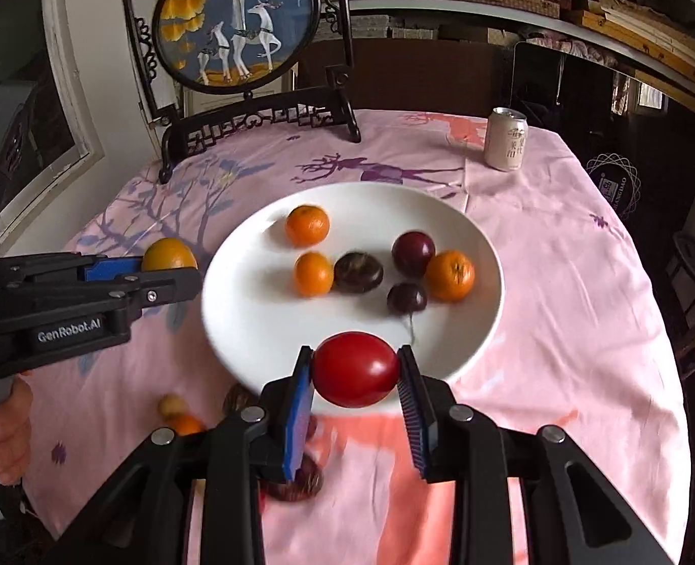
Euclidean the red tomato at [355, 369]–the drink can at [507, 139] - 16.7 inches
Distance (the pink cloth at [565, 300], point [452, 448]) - 9.6 inches
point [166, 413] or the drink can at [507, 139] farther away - The drink can at [507, 139]
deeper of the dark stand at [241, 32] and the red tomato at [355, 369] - The dark stand
